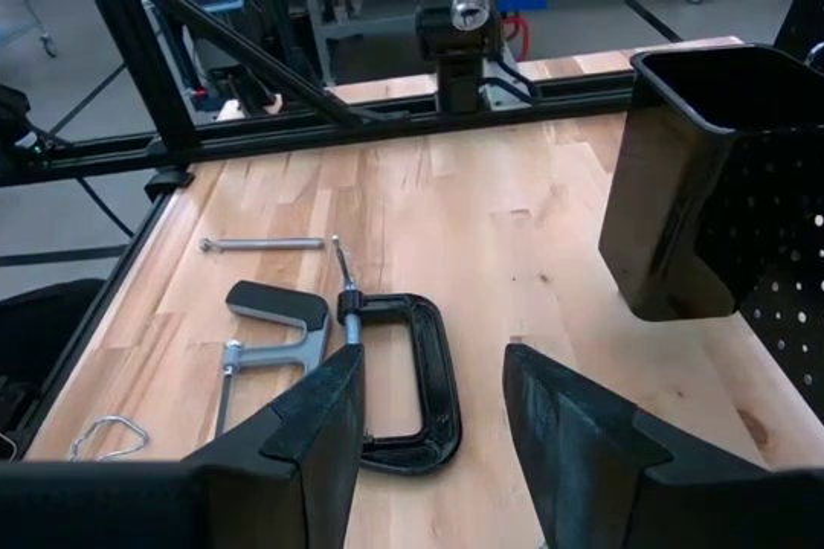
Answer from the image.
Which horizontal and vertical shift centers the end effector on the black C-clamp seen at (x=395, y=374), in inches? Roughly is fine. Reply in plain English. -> You'd go 0 in to the left and 5 in down.
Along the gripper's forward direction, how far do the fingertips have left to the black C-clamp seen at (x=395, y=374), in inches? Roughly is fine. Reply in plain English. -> It's 9 in.
